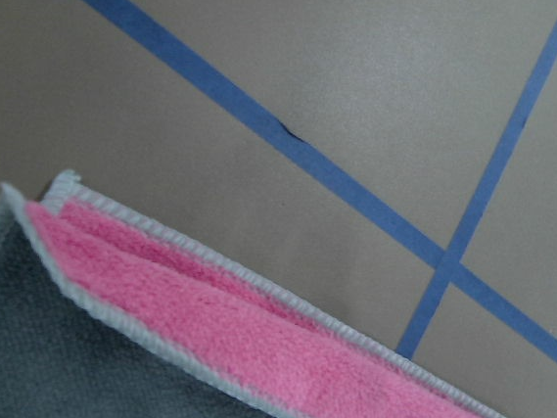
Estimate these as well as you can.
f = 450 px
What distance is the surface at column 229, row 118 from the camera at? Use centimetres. Depth: 16.9 cm.
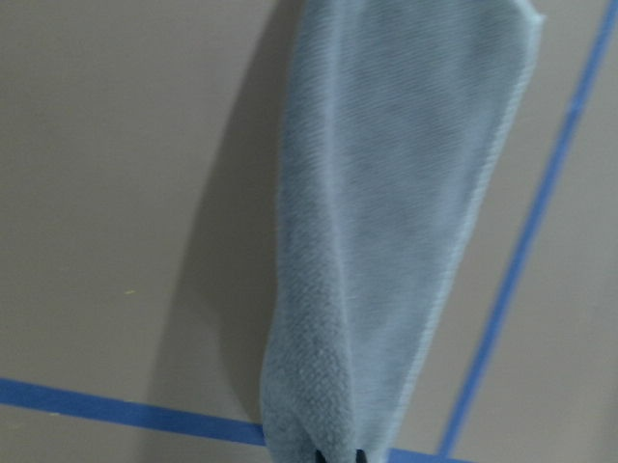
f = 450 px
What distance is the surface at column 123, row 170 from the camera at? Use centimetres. Depth: 18.7 cm.
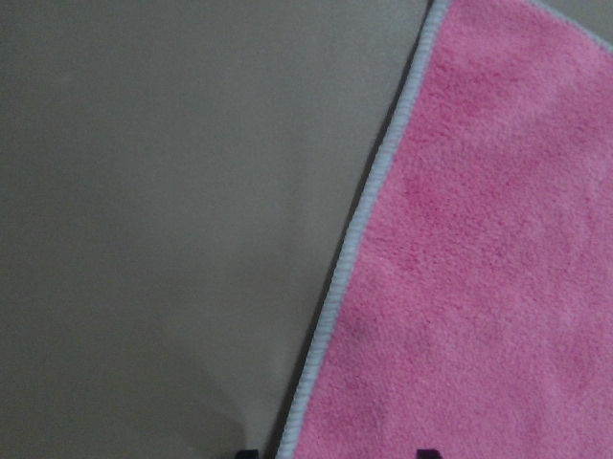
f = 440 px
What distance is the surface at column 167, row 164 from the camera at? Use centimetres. Depth: 15.1 cm.
